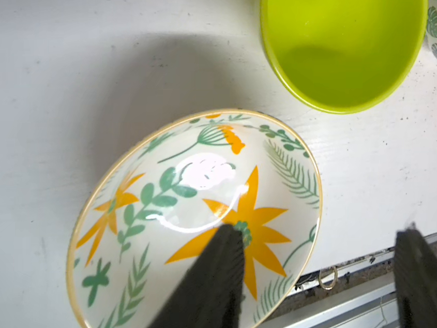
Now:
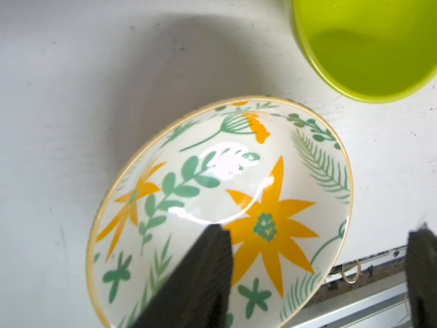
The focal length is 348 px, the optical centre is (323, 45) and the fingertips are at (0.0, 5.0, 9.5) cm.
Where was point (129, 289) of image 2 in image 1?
[108, 294]
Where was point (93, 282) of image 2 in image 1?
[73, 286]
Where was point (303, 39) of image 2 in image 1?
[271, 56]
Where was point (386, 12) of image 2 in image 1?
[353, 28]
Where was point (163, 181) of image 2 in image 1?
[141, 192]
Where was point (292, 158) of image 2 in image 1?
[266, 167]
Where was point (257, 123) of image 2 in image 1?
[232, 134]
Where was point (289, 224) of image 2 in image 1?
[264, 230]
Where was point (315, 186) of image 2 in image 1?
[288, 193]
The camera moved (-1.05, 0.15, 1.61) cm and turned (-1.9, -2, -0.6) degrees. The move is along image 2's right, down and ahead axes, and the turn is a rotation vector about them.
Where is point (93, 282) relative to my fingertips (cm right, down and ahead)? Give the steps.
Same point in image 1: (73, 286)
Lens distortion: small
Without the rotation = (73, 286) rotated by (1.9, 2, 0.6) degrees = (94, 261)
Shift in y = 261 - 282 = -21 px
Pixels from centre = 261 - 45 = 216 px
Depth = (focal length · move down - pixels from centre · move ahead) / shift = (348 · 0.15 - 216 · 1.61) / (-21) = (52.2 - 347.76) / (-21) = -295.56 / (-21) = 14.1 cm
Right of the camera ≈ -9.4 cm
Down from the camera ≈ 9.0 cm
From the fingertips = (right, down, depth) - fingertips = (-9.4, 9.0, 14.1) - (0.0, 5.0, 9.5) = (-9.4, 4.0, 4.6) cm
Between the fingers? no
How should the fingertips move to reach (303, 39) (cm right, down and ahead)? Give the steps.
Same point in image 1: (271, 56)
Lens distortion: small
Without the rotation = (271, 56) rotated by (1.9, 2, 0.6) degrees = (283, 44)
Shift in x = 283 - 303 = -20 px
Pixels from centre = 283 - 323 = -40 px
Depth = (focal length · move right - pixels from centre · move ahead) / shift = (348 · (-1.05) - (-40) · 1.61) / (-20) = (-365.4 - (-64.4)) / (-20) = -301 / (-20) = 15.1 cm
Right of the camera = (x - centre x) · depth / focal length = (303 - 323) · 15.1 / 348 = -0.9 cm
Down from the camera = (y - centre y) · depth / focal length = (39 - 45) · 15.1 / 348 = -0.3 cm
From the fingertips = (right, down, depth) - fingertips = (-0.9, -0.3, 15.1) - (0.0, 5.0, 9.5) = (-0.9, -5.3, 5.6) cm
Between the fingers? no
